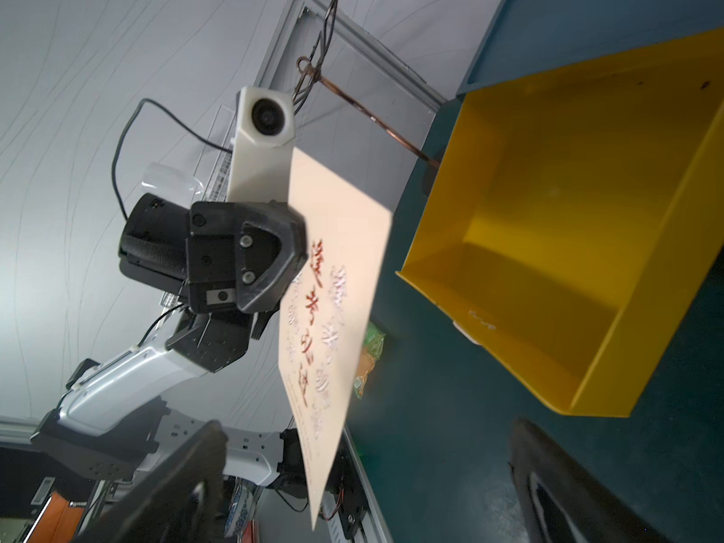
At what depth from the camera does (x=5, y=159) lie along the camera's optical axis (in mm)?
539

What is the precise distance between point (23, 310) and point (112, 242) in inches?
8.14

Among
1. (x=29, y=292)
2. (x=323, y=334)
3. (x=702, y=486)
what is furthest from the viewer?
(x=29, y=292)

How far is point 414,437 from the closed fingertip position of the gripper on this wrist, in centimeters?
42.3

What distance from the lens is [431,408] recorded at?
460mm

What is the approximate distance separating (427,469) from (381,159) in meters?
0.630

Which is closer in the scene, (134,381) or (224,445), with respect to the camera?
(224,445)

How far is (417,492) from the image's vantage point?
0.428 metres

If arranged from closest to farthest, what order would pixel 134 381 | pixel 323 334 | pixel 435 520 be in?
1. pixel 323 334
2. pixel 134 381
3. pixel 435 520

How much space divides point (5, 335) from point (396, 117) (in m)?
0.942

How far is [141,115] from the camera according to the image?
23.19 inches

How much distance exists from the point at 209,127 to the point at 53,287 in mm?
435

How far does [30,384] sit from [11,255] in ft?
0.858

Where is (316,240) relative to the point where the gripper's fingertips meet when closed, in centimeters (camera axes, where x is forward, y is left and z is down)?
(3.2, 1.9, -6.2)

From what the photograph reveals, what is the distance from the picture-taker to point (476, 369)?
419mm

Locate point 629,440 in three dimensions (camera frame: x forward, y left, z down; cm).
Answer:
(27.0, -23.3, 13.8)

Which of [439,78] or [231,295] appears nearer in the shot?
[231,295]

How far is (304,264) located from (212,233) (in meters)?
0.078

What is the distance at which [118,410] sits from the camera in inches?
14.44

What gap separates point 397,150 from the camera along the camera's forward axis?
0.785 m

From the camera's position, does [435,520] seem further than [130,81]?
No

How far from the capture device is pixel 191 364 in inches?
12.28

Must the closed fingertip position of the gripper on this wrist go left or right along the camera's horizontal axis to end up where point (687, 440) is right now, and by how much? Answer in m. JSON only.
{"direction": "right", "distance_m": 0.255}

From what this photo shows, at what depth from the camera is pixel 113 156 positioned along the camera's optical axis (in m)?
0.588

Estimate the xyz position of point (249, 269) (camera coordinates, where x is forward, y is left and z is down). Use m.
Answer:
(0.175, 0.065, -0.001)

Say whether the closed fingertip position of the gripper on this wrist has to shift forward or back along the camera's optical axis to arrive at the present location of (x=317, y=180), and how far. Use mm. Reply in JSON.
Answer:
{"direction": "forward", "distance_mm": 31}

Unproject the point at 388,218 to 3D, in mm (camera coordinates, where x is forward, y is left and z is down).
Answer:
(81, -7, -13)
